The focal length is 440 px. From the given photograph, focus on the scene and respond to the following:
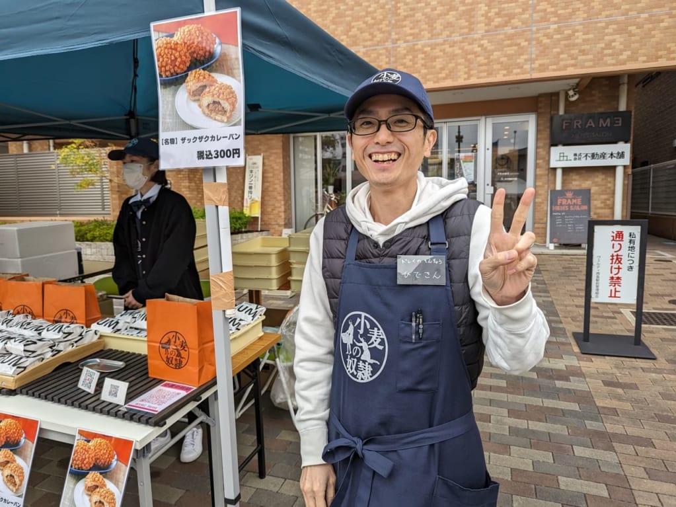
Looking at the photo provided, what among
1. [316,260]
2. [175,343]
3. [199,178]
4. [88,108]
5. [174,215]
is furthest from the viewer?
[199,178]

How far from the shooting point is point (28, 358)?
209 cm

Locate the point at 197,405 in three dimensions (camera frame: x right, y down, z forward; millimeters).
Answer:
(-689, 748, 2151)

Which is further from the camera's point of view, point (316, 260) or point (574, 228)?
point (574, 228)

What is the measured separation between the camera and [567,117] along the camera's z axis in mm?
10597

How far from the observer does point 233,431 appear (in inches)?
77.6

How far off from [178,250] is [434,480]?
2261 mm

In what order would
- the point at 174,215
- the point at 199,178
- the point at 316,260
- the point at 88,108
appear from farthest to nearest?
the point at 199,178 > the point at 88,108 > the point at 174,215 > the point at 316,260

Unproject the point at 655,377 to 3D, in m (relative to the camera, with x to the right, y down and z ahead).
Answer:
(3.03, 1.18, 4.17)

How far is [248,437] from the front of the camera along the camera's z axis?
128 inches

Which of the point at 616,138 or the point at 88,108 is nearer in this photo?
the point at 88,108

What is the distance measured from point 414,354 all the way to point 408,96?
2.61 feet

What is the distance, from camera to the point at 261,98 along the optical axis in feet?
12.8

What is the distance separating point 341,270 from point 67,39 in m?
1.46

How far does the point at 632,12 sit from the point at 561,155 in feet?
10.3

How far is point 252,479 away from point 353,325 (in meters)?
1.92

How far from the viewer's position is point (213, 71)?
5.61 feet

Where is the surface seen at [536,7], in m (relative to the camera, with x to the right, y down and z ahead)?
(4.43, -5.49, 9.75)

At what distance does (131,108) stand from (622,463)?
4.90 m

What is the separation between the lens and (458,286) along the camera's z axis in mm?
1285

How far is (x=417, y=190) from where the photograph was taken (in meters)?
1.48

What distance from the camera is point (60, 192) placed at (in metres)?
14.0

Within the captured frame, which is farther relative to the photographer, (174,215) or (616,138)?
(616,138)
